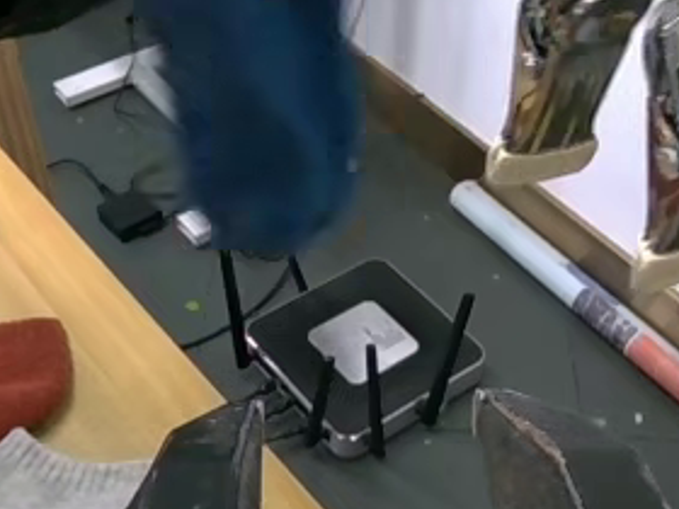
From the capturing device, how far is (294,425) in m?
1.13

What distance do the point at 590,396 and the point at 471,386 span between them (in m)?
0.14

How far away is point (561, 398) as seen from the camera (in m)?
1.16

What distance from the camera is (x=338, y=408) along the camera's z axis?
3.646ft

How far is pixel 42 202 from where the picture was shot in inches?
18.58

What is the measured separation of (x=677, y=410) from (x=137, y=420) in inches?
36.68

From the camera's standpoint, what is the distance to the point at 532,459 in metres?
0.09

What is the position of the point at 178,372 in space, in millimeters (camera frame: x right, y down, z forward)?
(-68, 50, 389)

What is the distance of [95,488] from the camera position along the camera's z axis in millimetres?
334

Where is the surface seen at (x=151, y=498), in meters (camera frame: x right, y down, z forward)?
(-0.016, 0.020, 0.075)

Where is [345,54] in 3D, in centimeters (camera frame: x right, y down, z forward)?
(0.1, -5.9, 28.7)

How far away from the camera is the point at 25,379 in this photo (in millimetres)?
376

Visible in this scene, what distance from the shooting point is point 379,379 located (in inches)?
41.89

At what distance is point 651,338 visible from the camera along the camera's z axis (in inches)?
46.61
